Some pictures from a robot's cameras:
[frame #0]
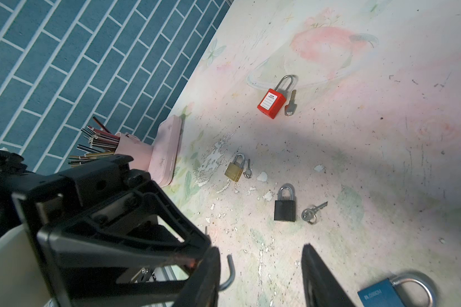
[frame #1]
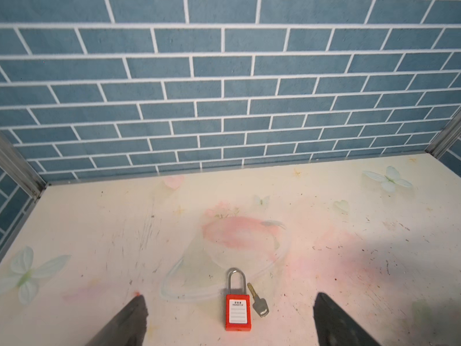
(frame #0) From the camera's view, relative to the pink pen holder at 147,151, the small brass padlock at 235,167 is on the right.
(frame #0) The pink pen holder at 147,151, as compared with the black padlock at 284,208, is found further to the left in the image.
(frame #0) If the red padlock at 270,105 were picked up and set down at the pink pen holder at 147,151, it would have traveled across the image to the left.
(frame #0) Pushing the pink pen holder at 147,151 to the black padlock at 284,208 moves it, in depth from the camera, closer
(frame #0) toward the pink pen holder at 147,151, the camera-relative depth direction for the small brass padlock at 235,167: farther
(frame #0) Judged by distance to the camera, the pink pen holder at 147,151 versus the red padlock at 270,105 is farther.
